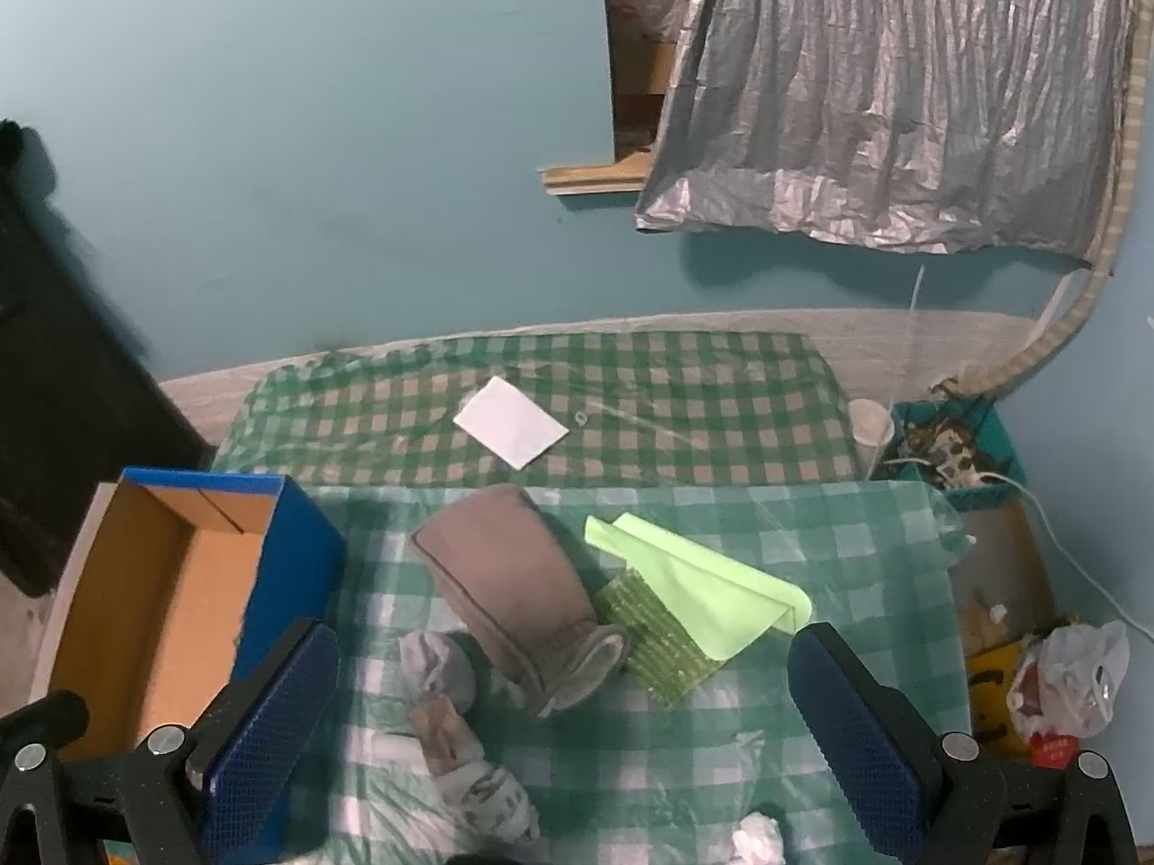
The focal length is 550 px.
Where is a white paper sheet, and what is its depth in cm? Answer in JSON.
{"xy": [505, 419], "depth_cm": 93.6}
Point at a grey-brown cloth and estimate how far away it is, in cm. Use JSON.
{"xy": [490, 553], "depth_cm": 41.2}
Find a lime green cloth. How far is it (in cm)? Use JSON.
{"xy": [724, 601], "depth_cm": 40.5}
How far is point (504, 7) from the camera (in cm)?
50.8
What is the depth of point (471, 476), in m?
0.894
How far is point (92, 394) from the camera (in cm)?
85.1
